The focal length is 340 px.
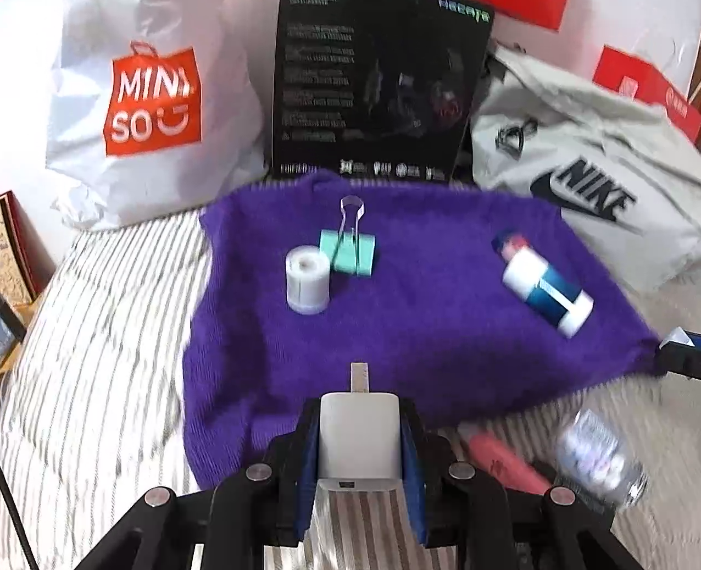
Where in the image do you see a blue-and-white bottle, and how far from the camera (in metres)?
(547, 287), 0.227 metres

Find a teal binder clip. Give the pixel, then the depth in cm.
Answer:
(349, 248), 25.4 cm

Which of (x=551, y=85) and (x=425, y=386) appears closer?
(x=425, y=386)

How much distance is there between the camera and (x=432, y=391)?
0.19 m

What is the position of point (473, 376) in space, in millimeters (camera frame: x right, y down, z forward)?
(79, 58, 201)

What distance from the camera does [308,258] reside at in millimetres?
221

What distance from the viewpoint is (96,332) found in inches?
7.92

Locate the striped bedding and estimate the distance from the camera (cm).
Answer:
[104, 353], 19.1 cm

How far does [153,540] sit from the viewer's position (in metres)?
0.04

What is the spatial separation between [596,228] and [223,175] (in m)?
0.40

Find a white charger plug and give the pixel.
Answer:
(357,443)

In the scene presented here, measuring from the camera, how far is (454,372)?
0.664 feet

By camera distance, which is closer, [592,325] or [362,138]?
[592,325]

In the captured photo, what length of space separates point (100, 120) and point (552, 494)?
13.65 inches

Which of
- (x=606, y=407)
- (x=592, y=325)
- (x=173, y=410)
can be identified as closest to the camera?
(x=173, y=410)

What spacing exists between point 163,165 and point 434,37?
0.28m

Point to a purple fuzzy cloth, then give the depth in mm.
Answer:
(418, 314), 233 mm

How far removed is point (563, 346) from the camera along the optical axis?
22.5cm

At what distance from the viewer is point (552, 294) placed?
0.740ft

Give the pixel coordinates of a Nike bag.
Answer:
[600,182]

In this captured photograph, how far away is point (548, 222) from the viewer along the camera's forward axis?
0.31 meters

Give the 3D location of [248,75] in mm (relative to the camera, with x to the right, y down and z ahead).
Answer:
(-94, -197, 261)

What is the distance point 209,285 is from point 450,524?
7.17 inches
